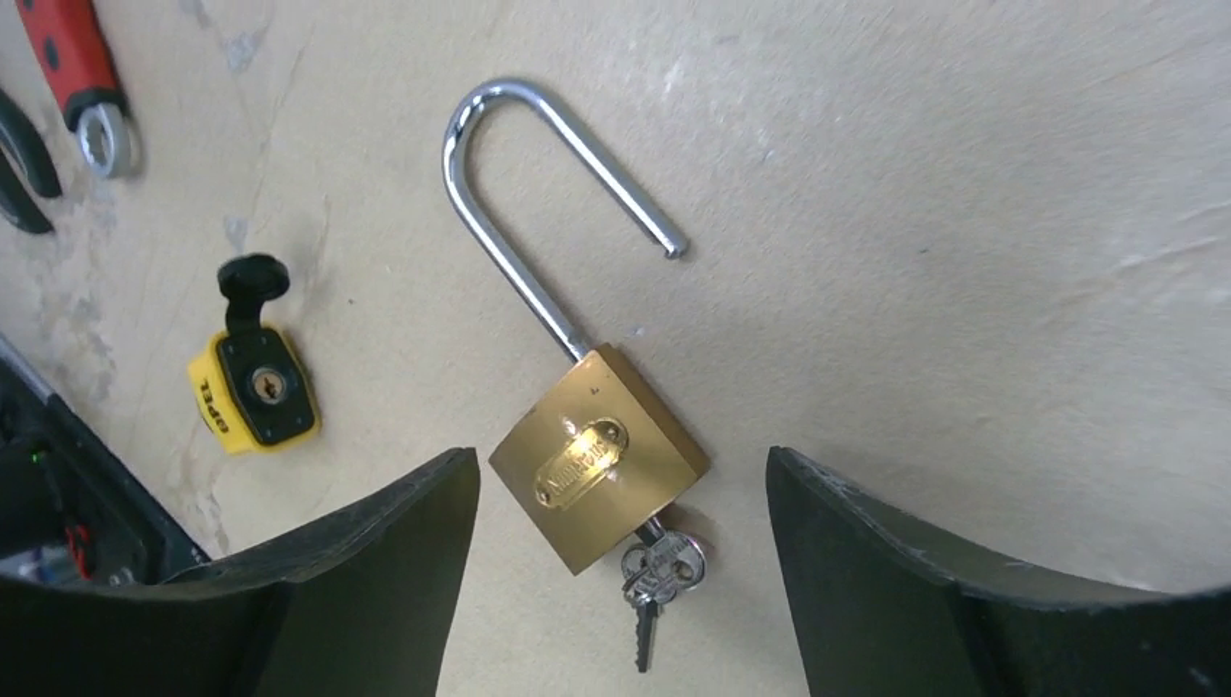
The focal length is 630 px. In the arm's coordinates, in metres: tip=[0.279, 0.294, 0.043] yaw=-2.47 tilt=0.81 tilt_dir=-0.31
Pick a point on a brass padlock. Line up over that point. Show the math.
Brass padlock: pixel (595, 461)
Spot straight below the gripper: (657, 446)
Gap right in the image ≈ -0.017 m
Gap up in the image ≈ -0.006 m
Image right, in the arm's axes = (cos(yaw), sin(yaw)) = (cos(-2.47), sin(-2.47)) = (-0.783, -0.622)
Image up, in the arm's axes = (-sin(yaw), cos(yaw)) = (0.622, -0.783)
Move = gap right × image right + gap up × image up = -0.017 × (-0.783, -0.622) + (-0.006) × (0.622, -0.783) = (0.010, 0.015) m
Target = tip + move = (0.279, 0.294) + (0.010, 0.015) = (0.289, 0.309) m
Distance to move = √(0.010² + 0.015²) = 0.018 m
Lined up before moving (within 0.02 m)? 0.018 < 0.02, so yes
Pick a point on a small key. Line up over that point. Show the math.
Small key: pixel (648, 610)
Spot straight below the gripper: (657, 446)
Gap right in the image ≈ -0.010 m
Gap up in the image ≈ -0.057 m
Image right, in the arm's axes = (cos(yaw), sin(yaw)) = (cos(-2.47), sin(-2.47)) = (-0.783, -0.622)
Image up, in the arm's axes = (-sin(yaw), cos(yaw)) = (0.622, -0.783)
Move = gap right × image right + gap up × image up = -0.010 × (-0.783, -0.622) + (-0.057) × (0.622, -0.783) = (-0.028, 0.051) m
Target = tip + move = (0.279, 0.294) + (-0.028, 0.051) = (0.251, 0.345) m
Distance to move = √((-0.028)² + 0.051²) = 0.058 m
Lined up before moving (within 0.02 m)? 0.058 ≥ 0.02, so no
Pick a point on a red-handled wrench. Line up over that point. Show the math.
Red-handled wrench: pixel (74, 71)
Spot straight below the gripper: (657, 446)
Gap right in the image ≈ -0.274 m
Gap up in the image ≈ 0.126 m
Image right, in the arm's axes = (cos(yaw), sin(yaw)) = (cos(-2.47), sin(-2.47)) = (-0.783, -0.622)
Image up, in the arm's axes = (-sin(yaw), cos(yaw)) = (0.622, -0.783)
Move = gap right × image right + gap up × image up = -0.274 × (-0.783, -0.622) + 0.126 × (0.622, -0.783) = (0.293, 0.072) m
Target = tip + move = (0.279, 0.294) + (0.293, 0.072) = (0.572, 0.366) m
Distance to move = √(0.293² + 0.072²) = 0.302 m
Lined up before moving (within 0.02 m)? 0.302 ≥ 0.02, so no
